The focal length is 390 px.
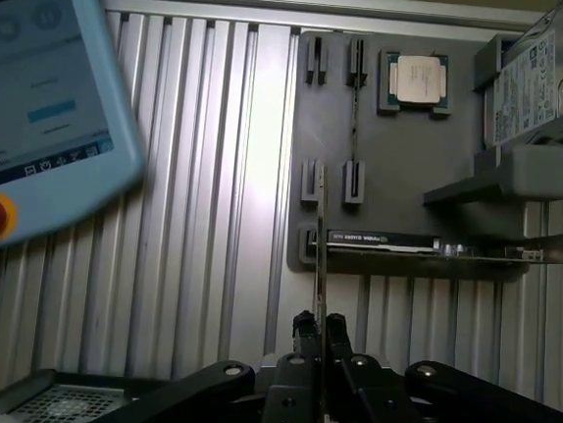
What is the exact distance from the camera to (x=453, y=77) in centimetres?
33.7

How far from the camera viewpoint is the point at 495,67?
307 mm

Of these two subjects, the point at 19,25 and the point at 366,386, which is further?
the point at 19,25

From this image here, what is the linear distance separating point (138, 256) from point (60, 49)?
181mm

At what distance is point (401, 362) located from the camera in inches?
13.02

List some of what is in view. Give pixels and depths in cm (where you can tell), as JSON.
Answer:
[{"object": "teach pendant", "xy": [42, 103], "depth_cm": 31.4}, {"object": "ram", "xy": [320, 234]}, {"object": "silver processor chip", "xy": [415, 79], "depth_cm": 32.9}, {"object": "drive", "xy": [534, 85], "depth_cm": 26.3}]

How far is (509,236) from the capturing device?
328 millimetres

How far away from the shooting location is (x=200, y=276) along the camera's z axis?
1.104 feet

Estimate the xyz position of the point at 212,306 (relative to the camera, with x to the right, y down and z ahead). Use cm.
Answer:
(-6.0, 8.2, 33.4)

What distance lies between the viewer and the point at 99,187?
30.5 centimetres

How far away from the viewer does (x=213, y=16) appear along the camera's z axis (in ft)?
1.171

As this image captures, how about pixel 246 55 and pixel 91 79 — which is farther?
pixel 246 55

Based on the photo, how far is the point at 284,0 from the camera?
1.177 ft

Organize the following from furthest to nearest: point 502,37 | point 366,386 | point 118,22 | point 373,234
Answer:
point 118,22
point 502,37
point 373,234
point 366,386

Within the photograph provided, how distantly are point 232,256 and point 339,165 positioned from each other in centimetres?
12.2

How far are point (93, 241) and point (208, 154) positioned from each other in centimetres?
12.7

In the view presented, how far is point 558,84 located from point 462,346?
22.0cm

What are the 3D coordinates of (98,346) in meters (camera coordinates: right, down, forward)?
(-0.157, 0.116, 0.329)
